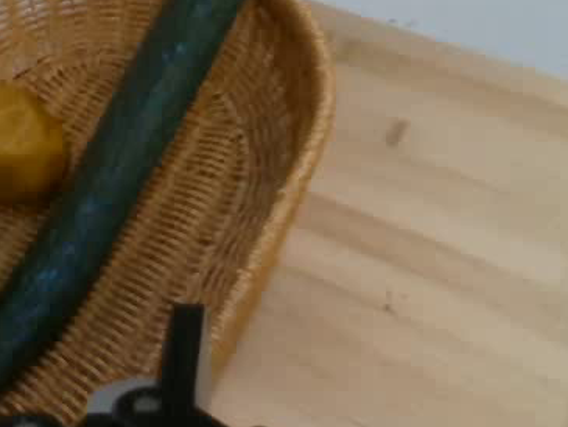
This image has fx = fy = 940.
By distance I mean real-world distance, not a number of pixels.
Q1. What's the straight distance from the spot at pixel (67, 329) over to the spot at pixel (151, 301)? Use a full sentence.
A1. The spot at pixel (67, 329) and the spot at pixel (151, 301) sit about 44 millimeters from each other.

Q2. What's the straight distance from the spot at pixel (322, 256) over to the spot at pixel (528, 229)? Use a full sentence.
A2. The spot at pixel (322, 256) and the spot at pixel (528, 229) sit about 112 millimeters from each other.

Q3. What's the straight distance from the spot at pixel (86, 282) over to the spot at pixel (531, 88)? Use a full sentence.
A3. The spot at pixel (86, 282) and the spot at pixel (531, 88) sit about 297 millimeters from each other.

Q4. please estimate depth for the spot at pixel (531, 88)
Tell me briefly.
A4. The depth of the spot at pixel (531, 88) is 581 millimeters.

Q5. Find the distance between the spot at pixel (86, 282) and the camera. Use a full sentence.
A5. The range from the camera to the spot at pixel (86, 282) is 459 millimeters.

Q6. What distance is the spot at pixel (322, 256) from the camera at? Use a full sentence.
A6. In camera coordinates, the spot at pixel (322, 256) has a depth of 515 millimeters.

Q7. Estimate how far from the lens the spot at pixel (151, 301) is. Use a full sentence.
A7. The range from the camera to the spot at pixel (151, 301) is 477 millimeters.

